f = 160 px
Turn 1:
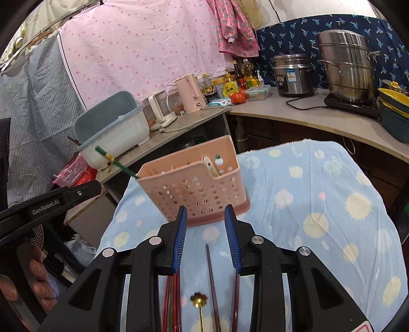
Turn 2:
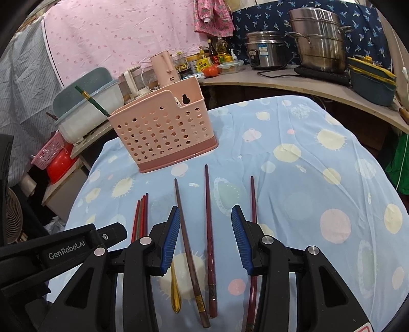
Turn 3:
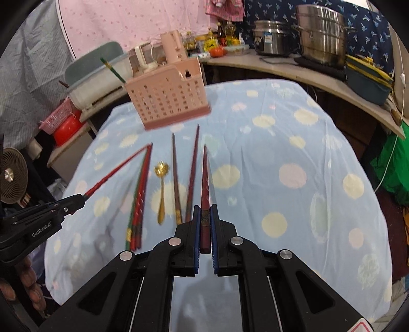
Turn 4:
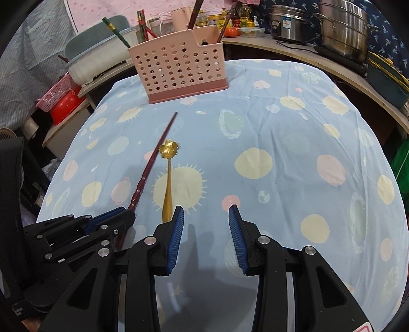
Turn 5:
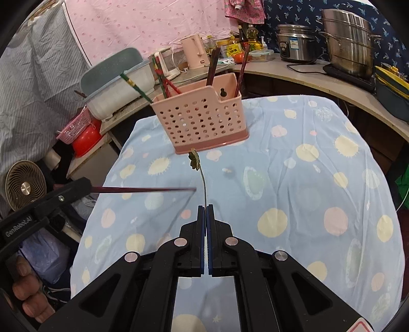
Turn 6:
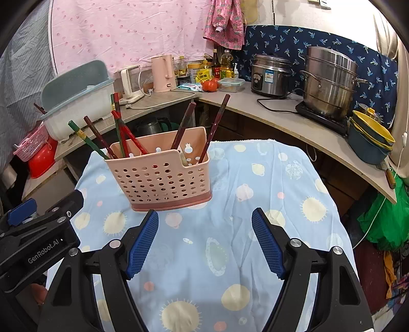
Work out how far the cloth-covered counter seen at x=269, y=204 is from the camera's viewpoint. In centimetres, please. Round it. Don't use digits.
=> thirty-two centimetres
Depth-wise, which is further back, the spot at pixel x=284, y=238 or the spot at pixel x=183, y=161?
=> the spot at pixel x=183, y=161
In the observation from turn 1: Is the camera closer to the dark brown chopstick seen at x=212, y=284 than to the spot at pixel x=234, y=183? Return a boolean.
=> true
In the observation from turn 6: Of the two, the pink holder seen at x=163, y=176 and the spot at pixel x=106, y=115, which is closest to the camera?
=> the pink holder seen at x=163, y=176
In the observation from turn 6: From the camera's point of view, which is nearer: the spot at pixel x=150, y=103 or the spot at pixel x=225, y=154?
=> the spot at pixel x=225, y=154
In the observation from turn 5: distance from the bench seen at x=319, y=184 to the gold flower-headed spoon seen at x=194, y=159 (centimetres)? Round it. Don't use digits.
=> twenty-one centimetres
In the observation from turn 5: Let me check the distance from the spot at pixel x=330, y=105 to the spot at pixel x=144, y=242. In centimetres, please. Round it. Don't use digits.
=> fifty-seven centimetres
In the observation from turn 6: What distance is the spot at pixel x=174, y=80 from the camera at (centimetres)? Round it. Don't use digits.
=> eighty-seven centimetres
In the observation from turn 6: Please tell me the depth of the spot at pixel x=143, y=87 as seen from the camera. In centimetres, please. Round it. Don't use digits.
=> eighty-nine centimetres
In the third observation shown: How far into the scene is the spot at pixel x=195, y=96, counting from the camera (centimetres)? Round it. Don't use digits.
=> thirty-five centimetres
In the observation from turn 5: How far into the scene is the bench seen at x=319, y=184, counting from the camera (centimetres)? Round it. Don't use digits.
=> twenty-two centimetres
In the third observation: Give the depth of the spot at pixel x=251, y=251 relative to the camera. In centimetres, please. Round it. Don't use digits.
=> six centimetres
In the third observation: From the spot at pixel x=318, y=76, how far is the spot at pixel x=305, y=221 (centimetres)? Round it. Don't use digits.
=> sixty-six centimetres
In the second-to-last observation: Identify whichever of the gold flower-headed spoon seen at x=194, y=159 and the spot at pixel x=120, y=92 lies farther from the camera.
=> the spot at pixel x=120, y=92
